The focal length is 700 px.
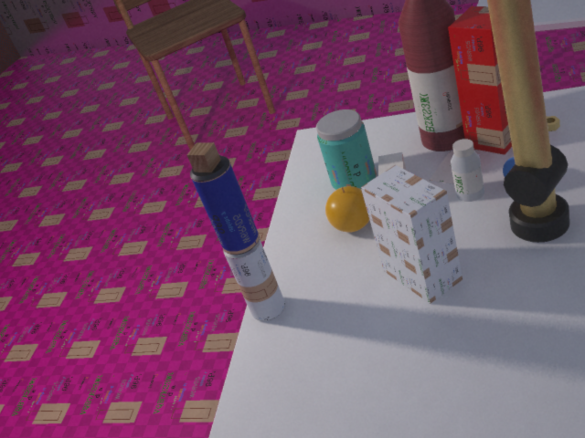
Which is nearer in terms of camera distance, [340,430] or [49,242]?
[340,430]

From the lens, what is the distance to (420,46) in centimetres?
110.3

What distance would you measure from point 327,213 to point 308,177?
19.0 cm

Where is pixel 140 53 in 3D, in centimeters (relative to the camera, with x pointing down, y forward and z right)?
(-66.4, 276.7, -61.0)

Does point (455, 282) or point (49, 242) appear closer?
point (455, 282)

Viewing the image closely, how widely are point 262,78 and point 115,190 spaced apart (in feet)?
2.519

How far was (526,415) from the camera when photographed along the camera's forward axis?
789 millimetres

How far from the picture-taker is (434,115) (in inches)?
46.41

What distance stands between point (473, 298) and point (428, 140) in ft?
1.224

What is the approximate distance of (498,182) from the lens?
1117 mm

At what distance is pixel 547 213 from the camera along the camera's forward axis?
0.975m

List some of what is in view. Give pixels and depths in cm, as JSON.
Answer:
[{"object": "can", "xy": [227, 208], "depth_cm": 88.4}, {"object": "cube", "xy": [204, 157], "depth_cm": 84.6}, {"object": "bottle", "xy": [467, 172], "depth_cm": 106.4}]

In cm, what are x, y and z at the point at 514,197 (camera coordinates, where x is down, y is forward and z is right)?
(-3.0, 96.6, 30.5)

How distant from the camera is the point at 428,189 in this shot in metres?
0.892

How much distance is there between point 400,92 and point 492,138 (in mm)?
1717

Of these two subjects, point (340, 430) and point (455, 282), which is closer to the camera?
point (340, 430)

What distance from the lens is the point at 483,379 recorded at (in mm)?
841

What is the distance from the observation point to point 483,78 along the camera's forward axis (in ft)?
3.593
